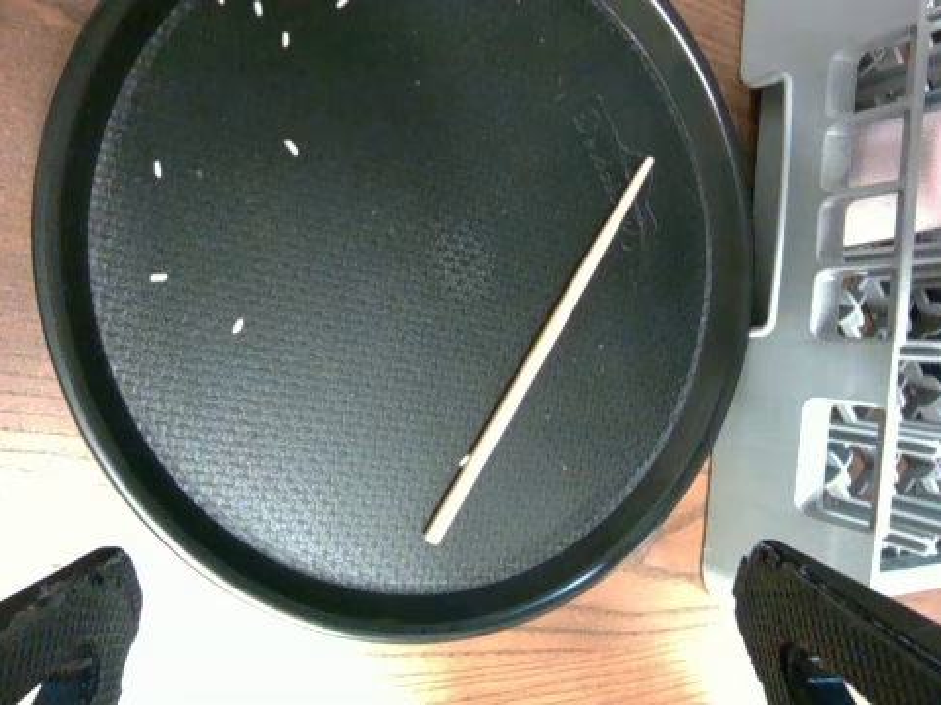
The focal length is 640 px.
Tell the distance of the fingers tips to the chopstick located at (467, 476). In centimeters, please. Just the number.
22.7
